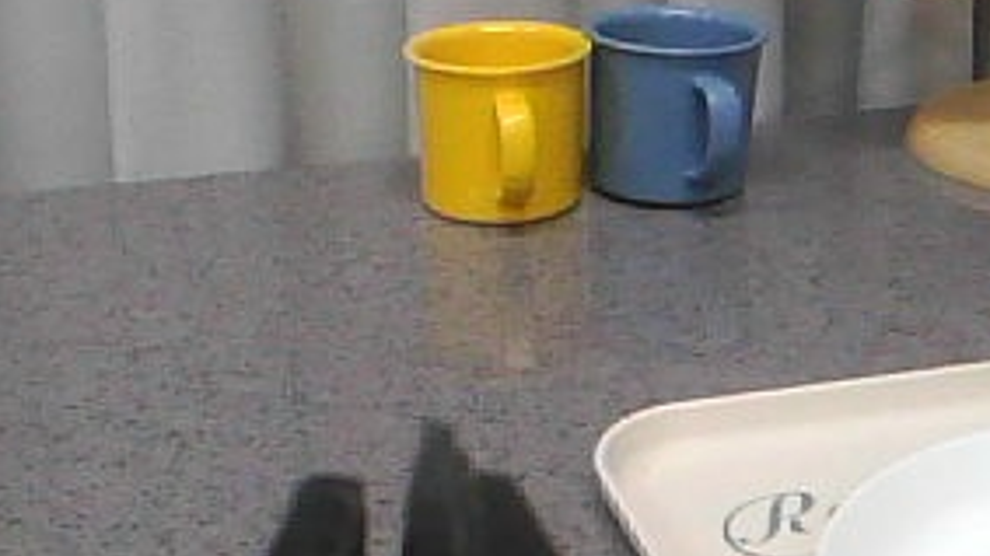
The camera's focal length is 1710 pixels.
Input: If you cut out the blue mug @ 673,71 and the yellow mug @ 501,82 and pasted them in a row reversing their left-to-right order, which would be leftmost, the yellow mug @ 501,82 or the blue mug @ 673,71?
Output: the blue mug
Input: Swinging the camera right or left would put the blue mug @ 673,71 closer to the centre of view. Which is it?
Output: right
